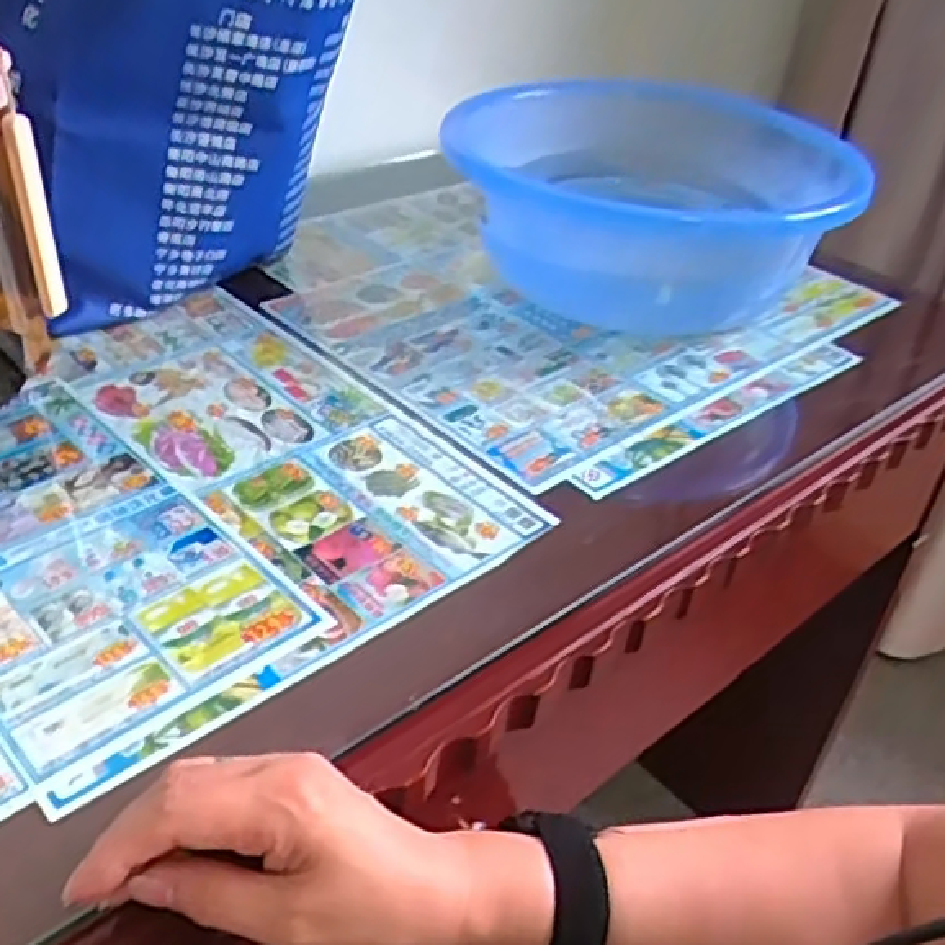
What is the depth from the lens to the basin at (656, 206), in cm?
74.8
